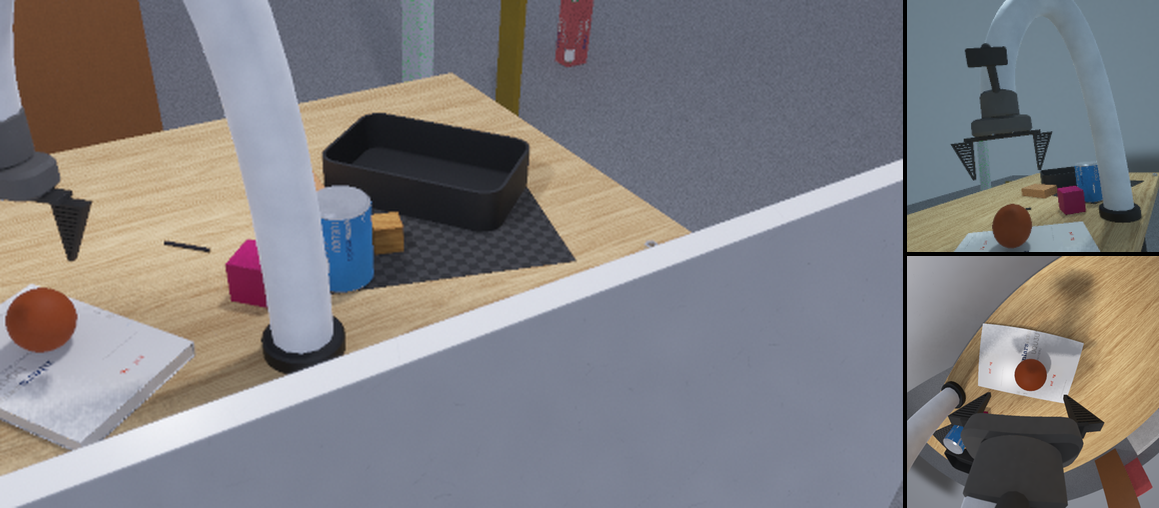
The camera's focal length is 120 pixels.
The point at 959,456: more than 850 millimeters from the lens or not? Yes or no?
no
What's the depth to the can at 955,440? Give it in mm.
293 millimeters, roughly.
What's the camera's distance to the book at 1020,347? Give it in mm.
It's 267 millimeters away.
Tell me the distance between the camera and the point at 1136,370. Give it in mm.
288 millimeters from the camera.
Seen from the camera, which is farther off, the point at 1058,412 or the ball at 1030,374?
The point at 1058,412, I'd say.
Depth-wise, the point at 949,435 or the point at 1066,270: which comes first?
The point at 1066,270, by the look of it.
